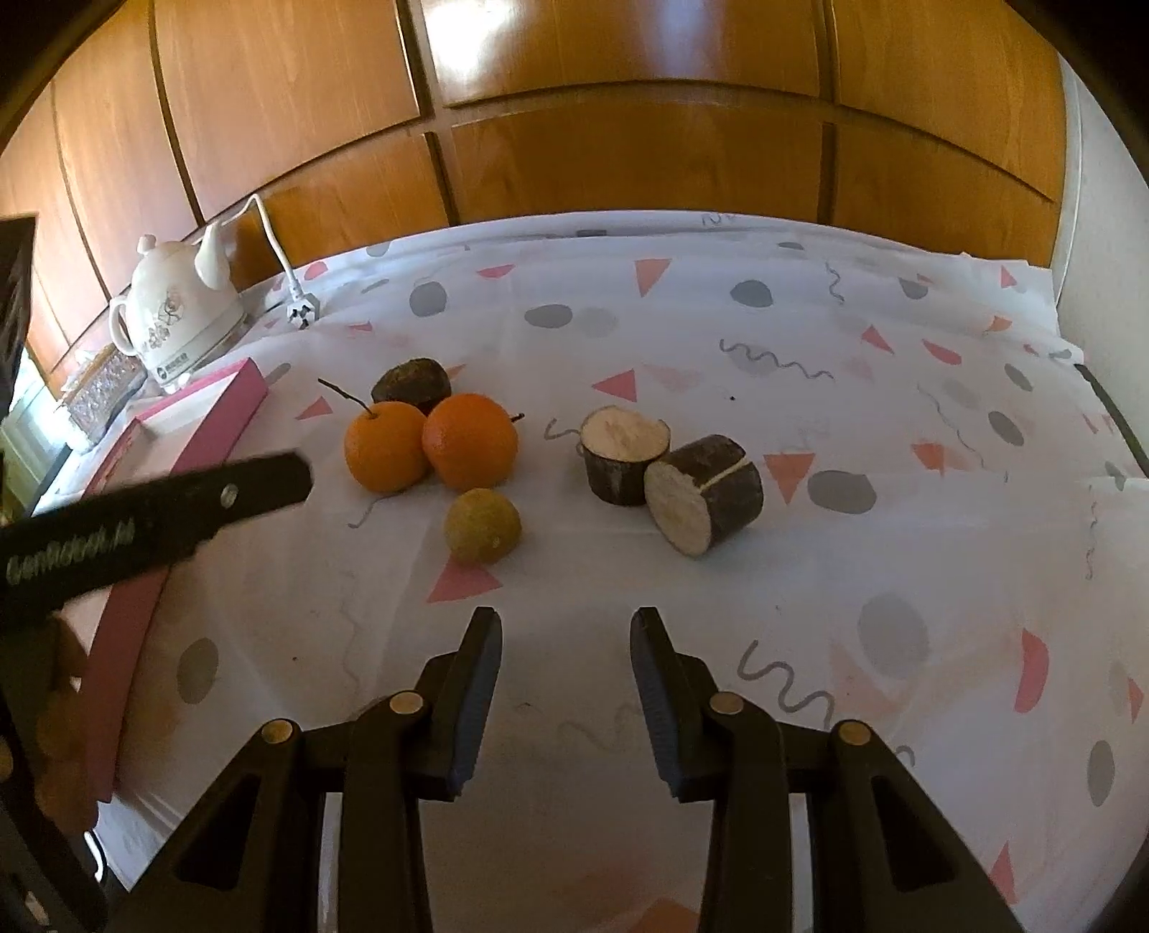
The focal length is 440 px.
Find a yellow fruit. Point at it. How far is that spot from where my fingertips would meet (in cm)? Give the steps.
Where the fingertips would meet: pixel (568, 621), depth ≈ 12.9 cm
Yellow fruit: pixel (485, 530), depth ≈ 14.4 cm
Forward = object depth − fingertip depth = 14.4 − 12.9 = 1.5 cm
Right of the fingertips ≈ -2.7 cm
Down from the fingertips ≈ -2.7 cm
Straight-line distance = √(forward² + right² + down²) = √(1.5² + (-2.7)² + (-2.7)²) = 4.1 cm
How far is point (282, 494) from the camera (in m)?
0.124
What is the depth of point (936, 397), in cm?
18.7
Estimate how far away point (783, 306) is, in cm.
25.3
